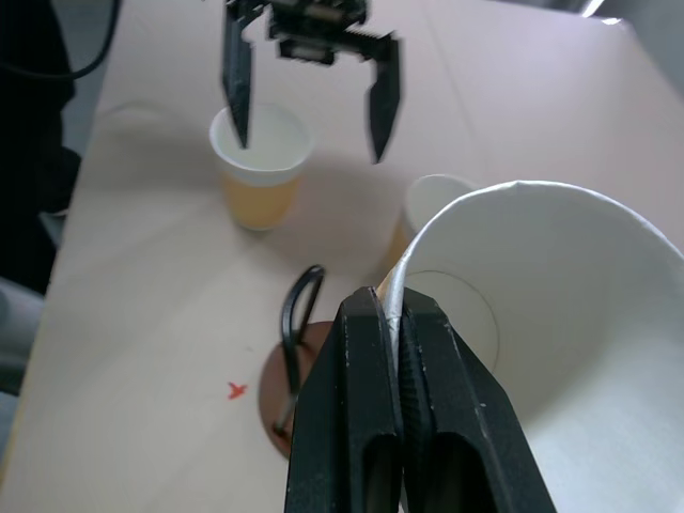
Does the surface at (384, 332) appear deeper in the image than the surface at (96, 186)?
No

Does the surface at (67, 220) appear deeper in the image than the surface at (354, 297)?
Yes

Does the surface at (650, 406) appear deeper in the image than the surface at (275, 419)?
No

Can you tell how far the surface at (158, 120) is from the camera? Don't use digits.
Thirty-nine centimetres

Give the 3D distance separating the surface at (384, 332) and the surface at (275, 419). Don't use digits.
Twenty-three centimetres

